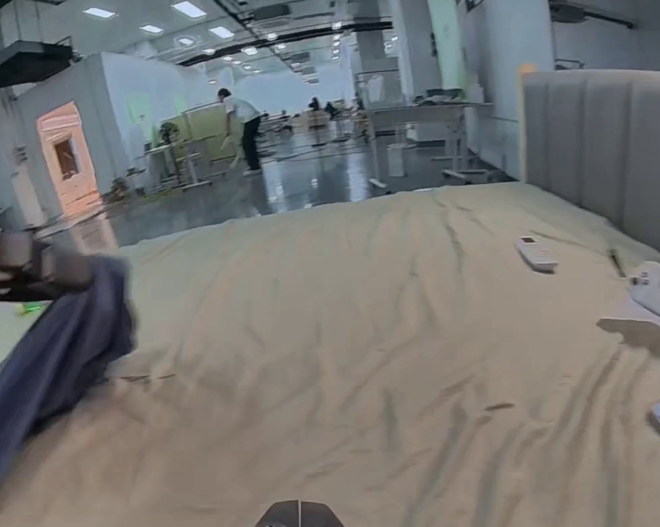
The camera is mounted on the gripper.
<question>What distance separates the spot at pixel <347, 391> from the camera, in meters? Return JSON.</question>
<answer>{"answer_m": 0.39}</answer>
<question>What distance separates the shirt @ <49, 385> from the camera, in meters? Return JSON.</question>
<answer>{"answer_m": 0.36}</answer>
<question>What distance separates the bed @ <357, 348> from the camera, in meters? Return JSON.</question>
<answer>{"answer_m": 0.46}</answer>
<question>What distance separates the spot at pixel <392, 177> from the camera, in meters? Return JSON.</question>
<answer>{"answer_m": 3.81}</answer>
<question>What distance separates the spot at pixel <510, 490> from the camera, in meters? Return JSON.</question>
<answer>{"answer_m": 0.25}</answer>
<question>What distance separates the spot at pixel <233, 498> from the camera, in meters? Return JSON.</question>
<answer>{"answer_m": 0.27}</answer>
